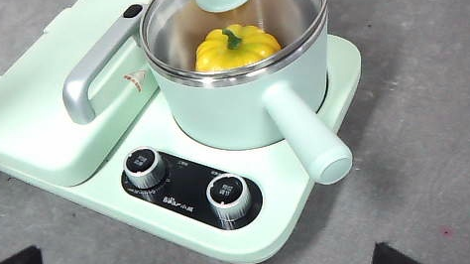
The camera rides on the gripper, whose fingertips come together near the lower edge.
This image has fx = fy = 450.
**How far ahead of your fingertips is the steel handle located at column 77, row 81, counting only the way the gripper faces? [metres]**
To be level with the steel handle located at column 77, row 81, the gripper must still advance 0.288m.

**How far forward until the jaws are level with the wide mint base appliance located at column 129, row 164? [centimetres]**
The approach depth from the fingertips to the wide mint base appliance located at column 129, row 164 is about 25.3cm.

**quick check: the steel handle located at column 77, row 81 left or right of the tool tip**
In this image, the steel handle located at column 77, row 81 sits on the gripper's left.

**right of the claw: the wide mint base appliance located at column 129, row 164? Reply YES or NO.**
NO

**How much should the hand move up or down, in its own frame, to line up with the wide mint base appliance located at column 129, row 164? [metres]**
For the arm to point straight at the wide mint base appliance located at column 129, row 164, its up/down shift in the tool frame is 0.077m down.

